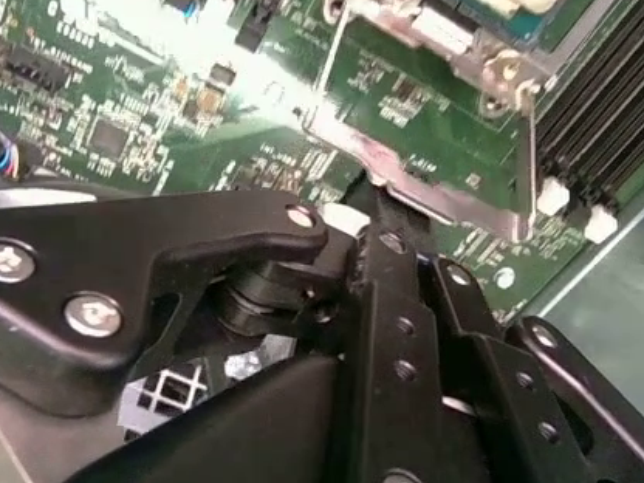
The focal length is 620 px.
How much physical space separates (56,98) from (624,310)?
20.9 centimetres

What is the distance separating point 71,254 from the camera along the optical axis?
0.254 feet

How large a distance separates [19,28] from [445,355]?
6.24 inches

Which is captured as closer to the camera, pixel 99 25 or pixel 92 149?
pixel 99 25

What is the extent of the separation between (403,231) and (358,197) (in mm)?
23

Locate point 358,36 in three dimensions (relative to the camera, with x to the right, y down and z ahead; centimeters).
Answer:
(1.1, -6.0, 18.0)

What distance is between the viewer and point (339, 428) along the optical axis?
73 mm

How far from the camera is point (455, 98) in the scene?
189 mm

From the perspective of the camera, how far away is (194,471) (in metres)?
0.06

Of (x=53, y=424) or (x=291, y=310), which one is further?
(x=291, y=310)

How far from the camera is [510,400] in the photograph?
0.09 m

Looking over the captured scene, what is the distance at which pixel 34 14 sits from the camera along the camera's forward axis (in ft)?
0.59

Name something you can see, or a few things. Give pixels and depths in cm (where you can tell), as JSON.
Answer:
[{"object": "cover", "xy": [463, 31], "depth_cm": 17.2}, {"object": "bright metal bar", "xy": [423, 189]}]

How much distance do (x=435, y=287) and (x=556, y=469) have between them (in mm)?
55

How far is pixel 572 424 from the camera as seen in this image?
4.13 inches

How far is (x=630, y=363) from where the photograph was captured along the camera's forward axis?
0.788 ft

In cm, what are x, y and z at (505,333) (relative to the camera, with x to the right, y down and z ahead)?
(3.6, 1.8, 11.9)

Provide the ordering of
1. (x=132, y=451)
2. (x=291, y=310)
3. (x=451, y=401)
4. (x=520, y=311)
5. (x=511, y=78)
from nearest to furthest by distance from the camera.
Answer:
(x=132, y=451) < (x=451, y=401) < (x=291, y=310) < (x=511, y=78) < (x=520, y=311)
